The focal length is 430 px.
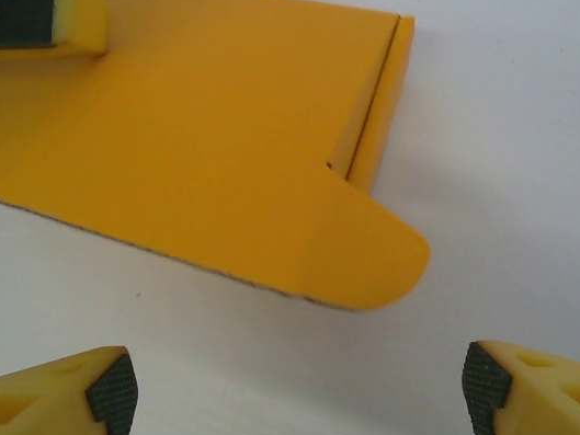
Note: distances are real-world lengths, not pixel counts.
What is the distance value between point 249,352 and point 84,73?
0.454ft

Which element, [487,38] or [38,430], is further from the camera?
[487,38]

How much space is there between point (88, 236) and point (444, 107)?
180mm

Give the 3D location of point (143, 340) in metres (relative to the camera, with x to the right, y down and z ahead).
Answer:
(-0.061, 0.051, 0.181)

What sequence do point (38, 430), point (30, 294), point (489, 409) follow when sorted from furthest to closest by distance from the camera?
point (30, 294), point (489, 409), point (38, 430)

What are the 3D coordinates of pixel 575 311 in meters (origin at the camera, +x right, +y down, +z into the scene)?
(0.110, 0.036, 0.163)

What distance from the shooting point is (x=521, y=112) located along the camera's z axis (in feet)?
0.644

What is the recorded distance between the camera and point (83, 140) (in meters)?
0.174

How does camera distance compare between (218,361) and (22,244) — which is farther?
(22,244)

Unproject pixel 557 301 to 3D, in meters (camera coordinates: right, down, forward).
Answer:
(0.104, 0.033, 0.165)

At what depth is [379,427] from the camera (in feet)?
0.517

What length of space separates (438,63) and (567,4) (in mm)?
78

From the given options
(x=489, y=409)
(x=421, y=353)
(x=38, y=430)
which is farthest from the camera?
(x=421, y=353)

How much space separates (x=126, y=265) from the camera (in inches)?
7.64

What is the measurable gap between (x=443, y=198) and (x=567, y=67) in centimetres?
9.5

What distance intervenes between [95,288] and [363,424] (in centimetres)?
12.6

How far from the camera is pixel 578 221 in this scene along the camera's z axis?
0.574ft

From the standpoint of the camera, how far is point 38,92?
0.186 m

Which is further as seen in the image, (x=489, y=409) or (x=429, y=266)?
(x=429, y=266)

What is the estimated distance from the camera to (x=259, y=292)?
7.16 inches

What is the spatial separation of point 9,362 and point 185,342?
0.078 meters

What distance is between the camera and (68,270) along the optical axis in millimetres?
197

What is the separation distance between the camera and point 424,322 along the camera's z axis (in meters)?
0.169
